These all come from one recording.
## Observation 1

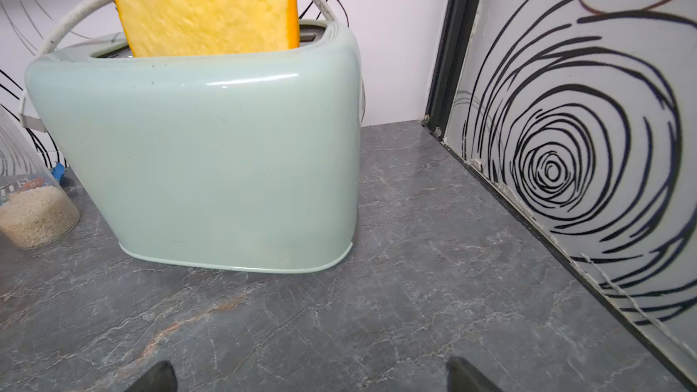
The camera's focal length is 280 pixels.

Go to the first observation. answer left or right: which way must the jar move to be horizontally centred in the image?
right
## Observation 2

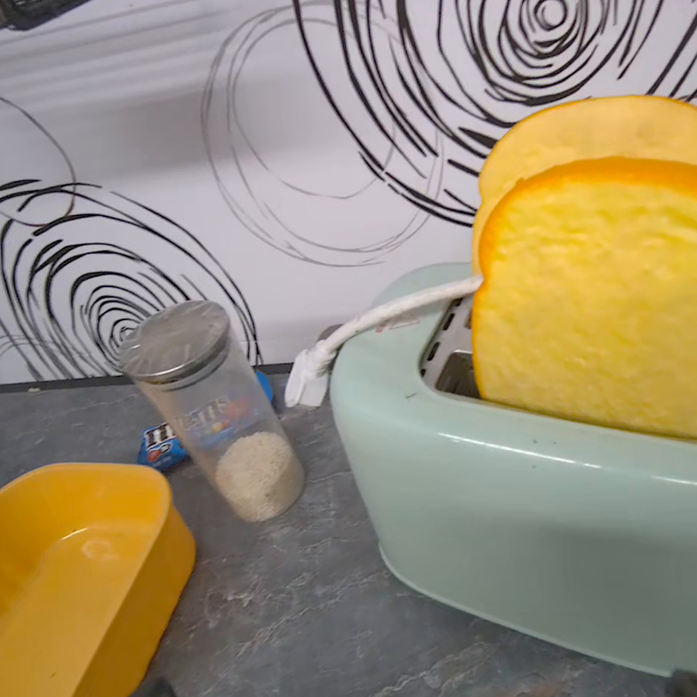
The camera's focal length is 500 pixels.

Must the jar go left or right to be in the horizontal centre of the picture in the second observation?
right
